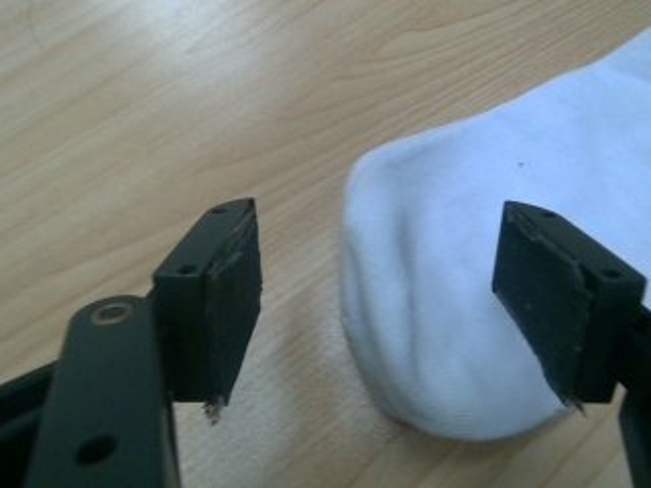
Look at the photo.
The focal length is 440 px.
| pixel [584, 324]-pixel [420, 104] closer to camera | pixel [584, 324] |
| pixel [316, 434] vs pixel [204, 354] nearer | pixel [204, 354] |
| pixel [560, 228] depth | 8.6 centimetres |
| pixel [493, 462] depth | 10.7 centimetres |
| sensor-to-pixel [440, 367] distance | 11.1 centimetres |
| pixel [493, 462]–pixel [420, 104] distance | 11.4 centimetres |
